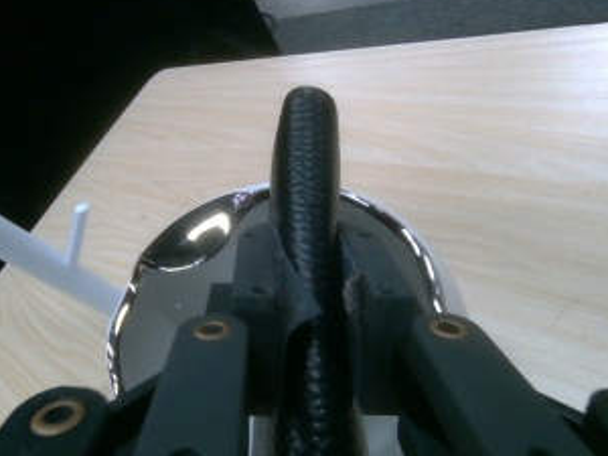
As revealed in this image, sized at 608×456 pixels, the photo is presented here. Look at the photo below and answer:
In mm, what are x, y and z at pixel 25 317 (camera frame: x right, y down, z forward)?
(-260, 83, 387)

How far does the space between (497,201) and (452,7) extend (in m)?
1.45

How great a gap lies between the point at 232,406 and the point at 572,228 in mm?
222

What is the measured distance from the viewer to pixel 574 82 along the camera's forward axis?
272mm

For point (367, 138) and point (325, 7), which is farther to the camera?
point (325, 7)

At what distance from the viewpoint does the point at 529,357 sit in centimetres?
20.2

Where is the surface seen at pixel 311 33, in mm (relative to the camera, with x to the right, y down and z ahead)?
(25, -773, 1758)

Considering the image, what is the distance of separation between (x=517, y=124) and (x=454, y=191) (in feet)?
0.18

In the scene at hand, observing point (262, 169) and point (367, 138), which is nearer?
point (367, 138)

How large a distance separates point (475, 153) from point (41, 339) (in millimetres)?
366

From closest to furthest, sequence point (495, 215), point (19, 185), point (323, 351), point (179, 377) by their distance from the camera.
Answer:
point (179, 377) → point (323, 351) → point (495, 215) → point (19, 185)

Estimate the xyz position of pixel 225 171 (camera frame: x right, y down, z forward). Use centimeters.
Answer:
(-6.7, -4.8, 36.9)

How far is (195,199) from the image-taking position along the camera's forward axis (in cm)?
36.6

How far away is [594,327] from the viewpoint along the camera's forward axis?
0.652 ft

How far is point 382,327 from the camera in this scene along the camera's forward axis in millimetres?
77

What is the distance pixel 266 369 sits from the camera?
76mm

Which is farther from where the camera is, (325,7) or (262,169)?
(325,7)

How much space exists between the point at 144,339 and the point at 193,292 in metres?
0.03

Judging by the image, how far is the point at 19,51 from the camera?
67.4 centimetres

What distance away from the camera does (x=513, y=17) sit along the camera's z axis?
1316 millimetres

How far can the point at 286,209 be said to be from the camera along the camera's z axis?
10.7 centimetres

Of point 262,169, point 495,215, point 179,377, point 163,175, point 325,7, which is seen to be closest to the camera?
point 179,377
